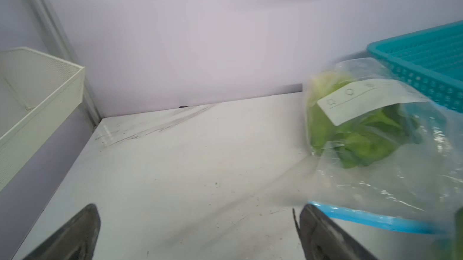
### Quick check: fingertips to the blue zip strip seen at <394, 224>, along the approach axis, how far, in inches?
2.5

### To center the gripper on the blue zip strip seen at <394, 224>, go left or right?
right

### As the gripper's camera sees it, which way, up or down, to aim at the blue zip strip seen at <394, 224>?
down

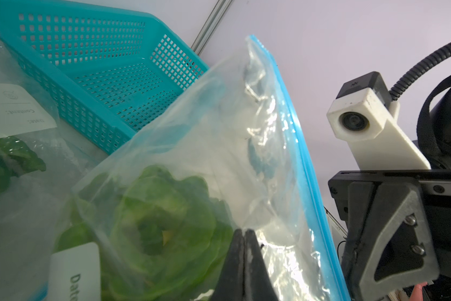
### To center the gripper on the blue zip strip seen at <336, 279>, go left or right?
right

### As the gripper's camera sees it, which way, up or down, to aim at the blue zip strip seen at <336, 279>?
down

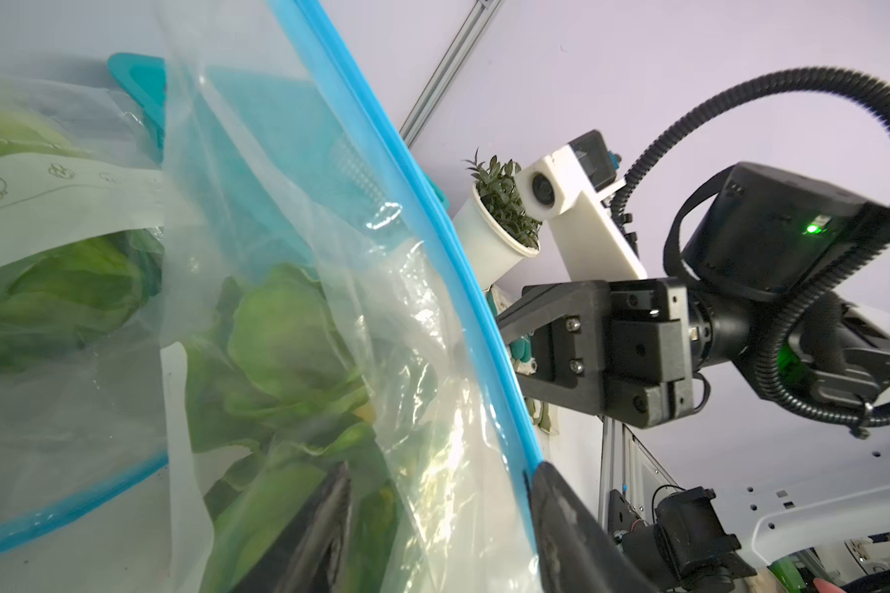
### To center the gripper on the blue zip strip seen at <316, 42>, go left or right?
left

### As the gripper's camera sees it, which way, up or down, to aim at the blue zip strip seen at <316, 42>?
up

